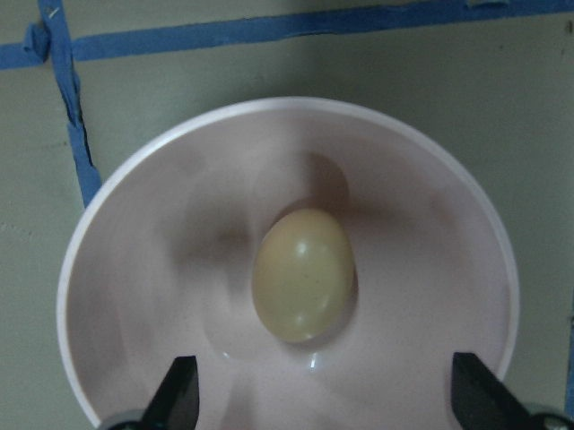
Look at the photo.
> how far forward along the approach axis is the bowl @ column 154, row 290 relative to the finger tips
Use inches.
0.5 inches
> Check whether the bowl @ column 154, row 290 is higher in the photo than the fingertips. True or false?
true
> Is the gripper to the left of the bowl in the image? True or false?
false
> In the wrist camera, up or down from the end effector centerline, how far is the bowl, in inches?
up: 1.0 inches
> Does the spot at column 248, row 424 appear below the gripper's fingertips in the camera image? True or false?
true
